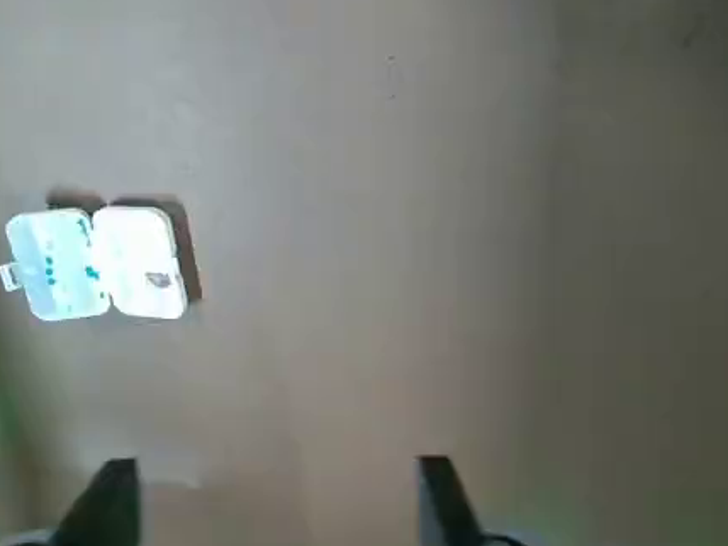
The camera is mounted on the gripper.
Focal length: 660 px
**From this vantage point, how far off is the spot at pixel (226, 167)? Use mm. Roughly is fine. Return JSON.**
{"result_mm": 539}

**Which object has the greater depth, the spot at pixel (291, 495) or the spot at pixel (640, 299)? Return JSON.**
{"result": "spot at pixel (291, 495)"}

**What distance is the spot at pixel (640, 375) from the camera at? Use mm. Roughly is fine. Return JSON.**
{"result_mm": 550}

**Which one's further back, the spot at pixel (294, 250) or the spot at pixel (572, 540)? Return JSON.**
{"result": "spot at pixel (572, 540)"}

**distance camera the spot at pixel (141, 258)
Use mm. Roughly is fine. Return JSON.**
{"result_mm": 584}

